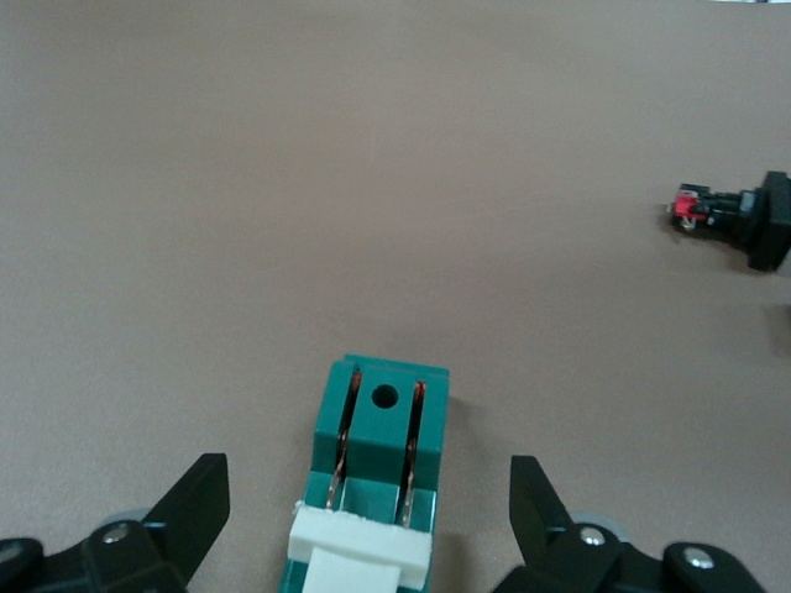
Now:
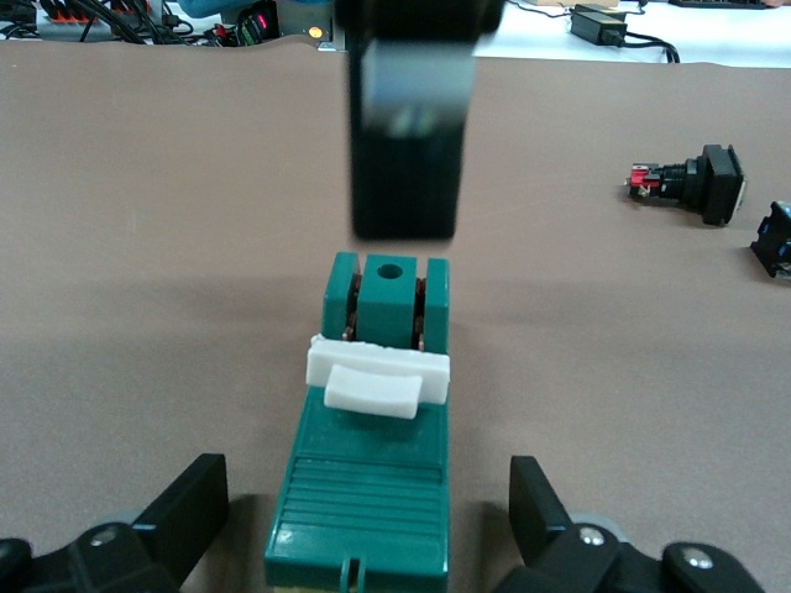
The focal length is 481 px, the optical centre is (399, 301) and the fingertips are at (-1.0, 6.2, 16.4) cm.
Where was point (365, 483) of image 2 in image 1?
out of view
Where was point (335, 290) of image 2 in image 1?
[327, 424]
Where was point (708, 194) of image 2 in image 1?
[760, 237]
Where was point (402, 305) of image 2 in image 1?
[393, 447]
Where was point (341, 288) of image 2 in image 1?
[334, 419]
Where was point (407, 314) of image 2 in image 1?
[398, 455]
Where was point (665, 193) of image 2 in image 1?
[711, 226]
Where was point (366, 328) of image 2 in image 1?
[356, 465]
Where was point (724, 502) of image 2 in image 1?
out of view
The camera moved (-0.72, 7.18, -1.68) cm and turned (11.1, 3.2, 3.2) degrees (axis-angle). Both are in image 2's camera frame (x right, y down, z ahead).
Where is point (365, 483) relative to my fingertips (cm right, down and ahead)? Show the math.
Same point in image 1: out of view, so can't triangulate
Depth ≈ 12.1 cm
Right of the camera = (x − centre x) × depth ÷ focal length = (365 − 399) × 12.1 ÷ 481 = -0.9 cm
Down from the camera = (y − centre y) × depth ÷ focal length = (483 − 301) × 12.1 ÷ 481 = 4.6 cm
Offset = (right, down, depth) − fingertips = (-0.9, 4.6, 12.1) − (-1.0, 6.2, 16.4) = (0.1, -1.6, -4.3) cm
Between the fingers? no
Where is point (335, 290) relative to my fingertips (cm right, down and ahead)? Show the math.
Same point in image 1: (327, 424)
Lens distortion: small
Without the rotation = (327, 424) rotated by (-11.1, -3.2, -3.2) degrees = (303, 537)
Disparity in y = 537 − 290 = 247 px
Pixels from centre = 537 − 301 = 236 px
Depth = (focal length × move down − pixels from centre × move ahead) ÷ disparity = (481 × 7.18 − 236 × (-1.68)) ÷ 247 = (3453.58 − (-396.48)) ÷ 247 = 3850.06 ÷ 247 = 15.6 cm
Right of the camera = (x − centre x) × depth ÷ focal length = (335 − 399) × 15.6 ÷ 481 = -2.1 cm
Down from the camera = (y − centre y) × depth ÷ focal length = (290 − 301) × 15.6 ÷ 481 = -0.4 cm
Offset = (right, down, depth) − fingertips = (-2.1, -0.4, 15.6) − (-1.0, 6.2, 16.4) = (-1.1, -6.6, -0.8) cm
Between the fingers? no
